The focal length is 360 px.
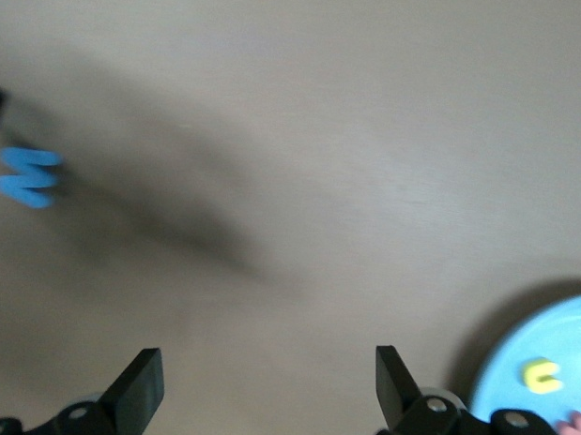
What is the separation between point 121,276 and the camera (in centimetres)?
26.1

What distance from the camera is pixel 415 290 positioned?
0.273 metres

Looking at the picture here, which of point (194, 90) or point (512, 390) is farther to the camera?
point (512, 390)

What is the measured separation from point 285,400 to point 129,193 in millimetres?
195

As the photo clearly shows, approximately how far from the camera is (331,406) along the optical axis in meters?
0.283

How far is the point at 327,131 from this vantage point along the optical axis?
255 millimetres

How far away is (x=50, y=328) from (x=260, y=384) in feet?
0.526

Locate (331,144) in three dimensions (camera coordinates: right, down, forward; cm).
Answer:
(2.9, -5.1, 25.6)

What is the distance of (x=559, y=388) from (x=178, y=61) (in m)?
0.381

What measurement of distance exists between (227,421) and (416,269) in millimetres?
187

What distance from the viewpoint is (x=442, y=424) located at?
0.095 meters

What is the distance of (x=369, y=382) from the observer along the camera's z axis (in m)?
0.282

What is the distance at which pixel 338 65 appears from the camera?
24.9cm

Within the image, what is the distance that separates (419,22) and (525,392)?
0.294 metres

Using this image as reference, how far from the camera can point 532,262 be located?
27.5 centimetres

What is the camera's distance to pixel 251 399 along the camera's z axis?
0.916 feet

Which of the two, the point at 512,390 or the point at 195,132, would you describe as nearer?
the point at 195,132

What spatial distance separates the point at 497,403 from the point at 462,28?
0.286m

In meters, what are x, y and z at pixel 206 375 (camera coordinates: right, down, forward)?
(-0.064, 0.120, 0.275)

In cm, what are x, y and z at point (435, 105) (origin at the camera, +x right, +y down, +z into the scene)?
(10.3, -8.0, 25.6)
